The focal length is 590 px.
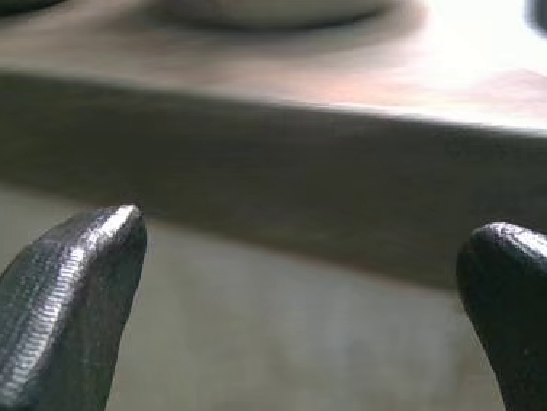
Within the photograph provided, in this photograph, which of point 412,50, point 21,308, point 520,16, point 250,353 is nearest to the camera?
point 21,308

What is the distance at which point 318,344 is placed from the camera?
336 millimetres

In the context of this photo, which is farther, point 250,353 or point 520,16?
point 250,353

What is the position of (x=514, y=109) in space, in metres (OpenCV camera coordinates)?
(0.090, -0.036, 0.222)

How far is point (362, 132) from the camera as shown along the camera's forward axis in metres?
0.23

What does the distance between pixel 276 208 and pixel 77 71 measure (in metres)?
0.12

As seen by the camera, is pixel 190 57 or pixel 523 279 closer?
pixel 523 279

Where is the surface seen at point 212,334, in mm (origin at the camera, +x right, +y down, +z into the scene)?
(-38, 80, 369)

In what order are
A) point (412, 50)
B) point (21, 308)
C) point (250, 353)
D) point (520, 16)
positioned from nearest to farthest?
point (21, 308), point (412, 50), point (520, 16), point (250, 353)

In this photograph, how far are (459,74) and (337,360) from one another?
0.17 m

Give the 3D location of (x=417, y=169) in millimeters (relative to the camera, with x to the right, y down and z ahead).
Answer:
(55, -14, 229)

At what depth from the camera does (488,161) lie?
217 millimetres

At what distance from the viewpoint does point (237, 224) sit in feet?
0.93

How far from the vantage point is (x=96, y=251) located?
7.9 centimetres

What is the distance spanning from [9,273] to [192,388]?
1.180 feet

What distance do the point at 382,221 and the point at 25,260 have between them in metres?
0.19

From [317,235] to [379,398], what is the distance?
126 mm

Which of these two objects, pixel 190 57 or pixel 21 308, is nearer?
pixel 21 308

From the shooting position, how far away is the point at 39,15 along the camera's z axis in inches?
15.17

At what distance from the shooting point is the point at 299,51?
0.29 meters

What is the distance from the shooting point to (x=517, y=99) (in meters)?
0.23

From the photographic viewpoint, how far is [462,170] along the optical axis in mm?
222

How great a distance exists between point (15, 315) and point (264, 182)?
0.661 feet
